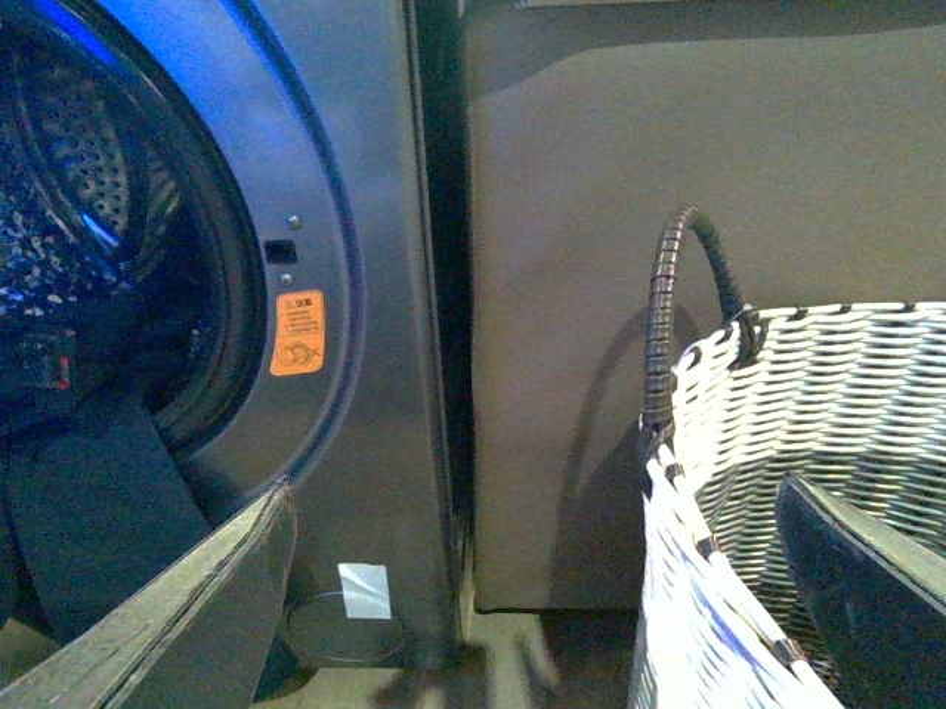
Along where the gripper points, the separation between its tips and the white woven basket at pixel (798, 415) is 26.5 cm.
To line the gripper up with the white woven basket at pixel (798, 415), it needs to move 22.2 cm to the right.
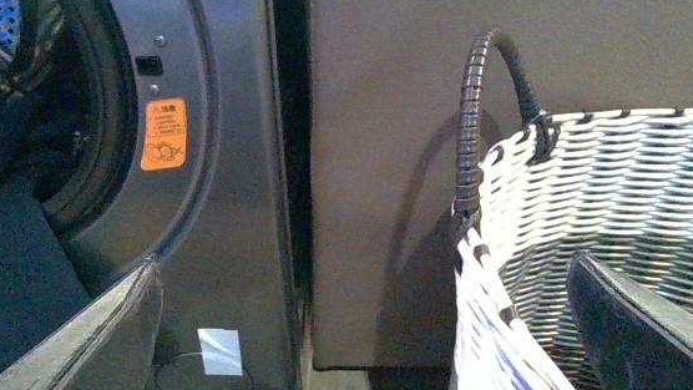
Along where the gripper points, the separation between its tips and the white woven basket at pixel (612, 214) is 27.0 cm.
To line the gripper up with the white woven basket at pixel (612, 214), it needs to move 25.2 cm to the right.
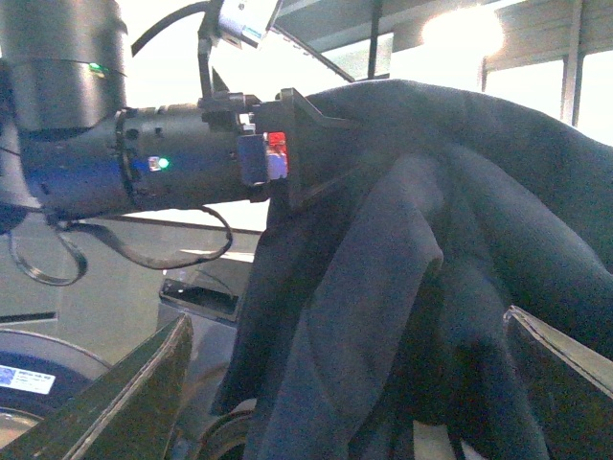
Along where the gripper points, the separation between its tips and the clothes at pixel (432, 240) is 5.4 cm.
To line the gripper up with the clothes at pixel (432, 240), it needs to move 4.1 cm to the right.
